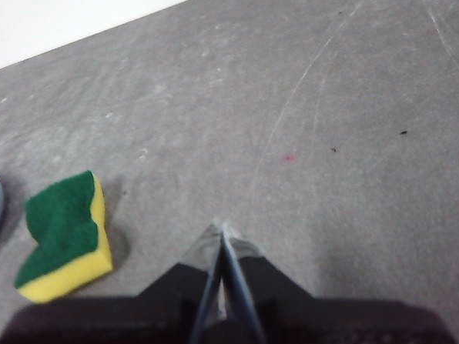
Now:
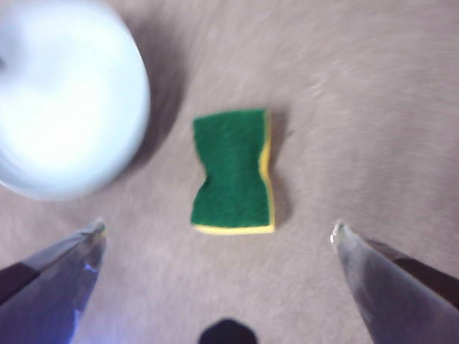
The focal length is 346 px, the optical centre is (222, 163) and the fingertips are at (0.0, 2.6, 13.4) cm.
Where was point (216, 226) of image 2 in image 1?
[41, 274]
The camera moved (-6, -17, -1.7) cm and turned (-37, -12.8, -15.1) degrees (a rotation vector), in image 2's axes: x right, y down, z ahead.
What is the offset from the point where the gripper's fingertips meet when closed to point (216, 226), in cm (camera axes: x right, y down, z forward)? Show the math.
In image 1: (41, 274)
Lens distortion: small
Corrected for the turn = (41, 274) rotated by (37, 12.8, 15.1) degrees = (134, 4)
Parallax in y = 4 - 226 = -222 px
Pixels from centre = 4 - 163 = -159 px
Depth = (focal length · move down - pixels from centre · move ahead) / parallax = (346 · (-17) - (-159) · (-1.7)) / (-222) = (-5882 - 270.3) / (-222) = -6152.3 / (-222) = 27.7 cm
Right of the camera = (x - centre x) · depth / focal length = (216 - 222) · 27.7 / 346 = -0.5 cm
Down from the camera = (y - centre y) · depth / focal length = (226 - 163) · 27.7 / 346 = 5.0 cm
Offset = (right, down, depth) - fingertips = (-0.5, 5.0, 27.7) - (0.0, 2.6, 13.4) = (-0.5, 2.4, 14.3) cm
If I closed now, would that point be between the fingertips? no
